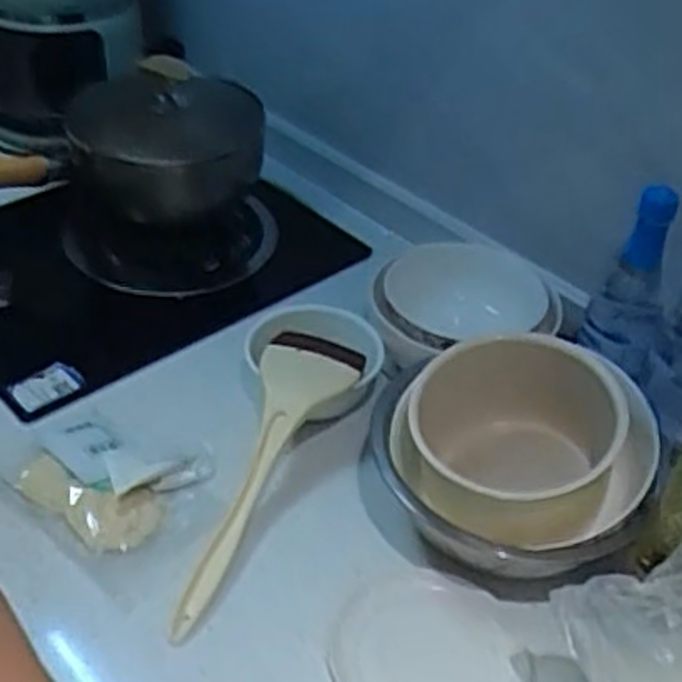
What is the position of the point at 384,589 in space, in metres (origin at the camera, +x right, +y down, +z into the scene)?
(0.032, 0.187, 0.735)

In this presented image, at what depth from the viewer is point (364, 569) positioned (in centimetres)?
74.7

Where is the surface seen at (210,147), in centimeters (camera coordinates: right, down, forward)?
(-12.5, -18.6, 91.6)

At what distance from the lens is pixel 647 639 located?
20.85 inches

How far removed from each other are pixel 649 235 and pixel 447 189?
639 mm

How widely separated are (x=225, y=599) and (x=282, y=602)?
0.042 metres

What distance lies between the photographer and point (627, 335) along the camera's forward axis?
33.85 inches

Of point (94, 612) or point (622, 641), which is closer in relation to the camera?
point (622, 641)

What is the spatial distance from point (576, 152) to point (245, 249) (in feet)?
1.434

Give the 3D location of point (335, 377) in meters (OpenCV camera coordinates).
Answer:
(-0.004, 0.031, 0.832)

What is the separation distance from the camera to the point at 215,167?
91.7 centimetres

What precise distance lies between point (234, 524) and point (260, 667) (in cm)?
11.5

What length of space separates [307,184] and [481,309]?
0.355 m

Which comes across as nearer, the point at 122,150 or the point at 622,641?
the point at 622,641

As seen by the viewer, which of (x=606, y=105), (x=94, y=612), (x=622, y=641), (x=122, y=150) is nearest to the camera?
(x=622, y=641)

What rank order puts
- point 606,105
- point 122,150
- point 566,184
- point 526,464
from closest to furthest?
1. point 526,464
2. point 122,150
3. point 606,105
4. point 566,184

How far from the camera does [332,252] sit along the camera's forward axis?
1.094 metres

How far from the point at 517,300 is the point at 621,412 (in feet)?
0.951

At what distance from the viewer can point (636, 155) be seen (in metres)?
1.156

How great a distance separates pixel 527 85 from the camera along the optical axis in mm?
1183

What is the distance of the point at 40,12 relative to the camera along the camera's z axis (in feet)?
3.750

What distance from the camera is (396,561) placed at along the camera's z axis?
0.748 m

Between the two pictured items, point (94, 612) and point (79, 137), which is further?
point (79, 137)
